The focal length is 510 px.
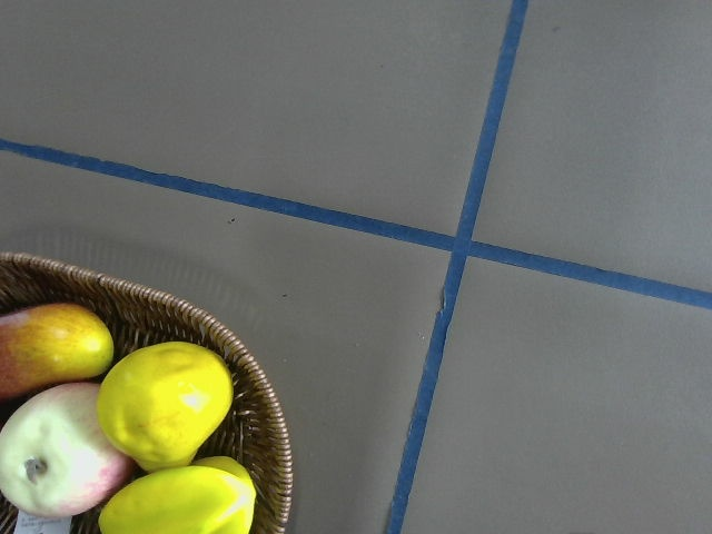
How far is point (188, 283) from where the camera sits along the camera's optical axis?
36.7 cm

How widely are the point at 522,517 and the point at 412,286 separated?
16.6 cm

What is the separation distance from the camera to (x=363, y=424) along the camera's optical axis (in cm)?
34.9

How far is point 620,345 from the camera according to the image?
32.5 centimetres

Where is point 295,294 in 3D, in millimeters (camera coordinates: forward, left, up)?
(356, 43, -20)

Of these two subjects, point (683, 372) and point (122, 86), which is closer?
point (683, 372)

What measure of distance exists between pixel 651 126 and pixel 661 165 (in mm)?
25

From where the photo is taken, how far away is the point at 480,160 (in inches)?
13.35

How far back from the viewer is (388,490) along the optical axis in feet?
1.134

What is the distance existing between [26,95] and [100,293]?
17.7 centimetres

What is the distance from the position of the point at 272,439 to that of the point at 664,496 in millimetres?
249

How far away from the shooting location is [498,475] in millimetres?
336

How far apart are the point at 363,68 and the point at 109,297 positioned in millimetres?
229

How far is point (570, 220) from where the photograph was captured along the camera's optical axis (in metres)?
0.330

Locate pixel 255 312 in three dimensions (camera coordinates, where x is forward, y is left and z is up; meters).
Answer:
(0.360, 0.071, -0.033)

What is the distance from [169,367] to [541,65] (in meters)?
0.297

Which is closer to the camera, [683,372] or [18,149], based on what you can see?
[683,372]

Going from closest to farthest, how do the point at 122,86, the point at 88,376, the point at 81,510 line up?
the point at 81,510
the point at 88,376
the point at 122,86

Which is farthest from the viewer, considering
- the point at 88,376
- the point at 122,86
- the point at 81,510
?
the point at 122,86

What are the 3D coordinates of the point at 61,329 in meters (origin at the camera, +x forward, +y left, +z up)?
(0.321, 0.185, -0.040)

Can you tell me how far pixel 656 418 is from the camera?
0.322m

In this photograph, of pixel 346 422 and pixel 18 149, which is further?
pixel 18 149

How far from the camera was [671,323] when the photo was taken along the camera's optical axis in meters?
0.321
